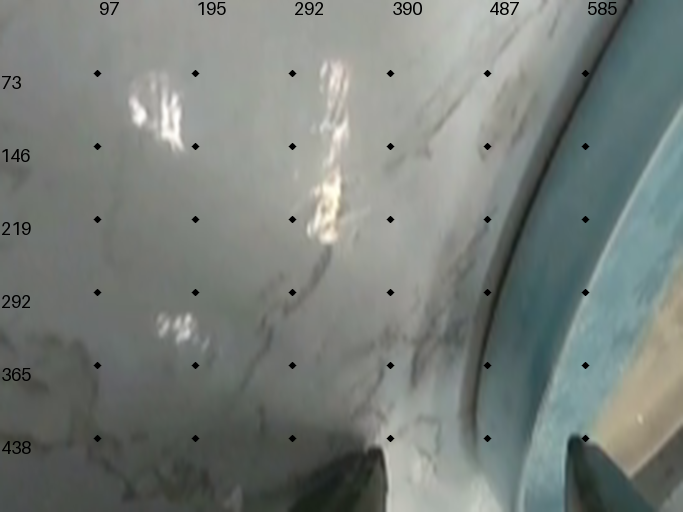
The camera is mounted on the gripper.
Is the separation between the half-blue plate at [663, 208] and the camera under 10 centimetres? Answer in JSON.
{"estimate": false}
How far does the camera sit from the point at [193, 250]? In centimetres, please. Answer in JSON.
{"estimate_cm": 9.1}
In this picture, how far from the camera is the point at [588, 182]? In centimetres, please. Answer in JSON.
{"estimate_cm": 13.0}
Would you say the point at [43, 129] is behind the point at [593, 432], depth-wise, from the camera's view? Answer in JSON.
{"estimate": false}
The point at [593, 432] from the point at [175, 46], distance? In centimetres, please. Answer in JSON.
{"estimate_cm": 18.0}
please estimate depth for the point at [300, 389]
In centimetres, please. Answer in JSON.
{"estimate_cm": 12.2}
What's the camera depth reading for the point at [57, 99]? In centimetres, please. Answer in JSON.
{"estimate_cm": 7.1}
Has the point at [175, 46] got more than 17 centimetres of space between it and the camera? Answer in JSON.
{"estimate": false}
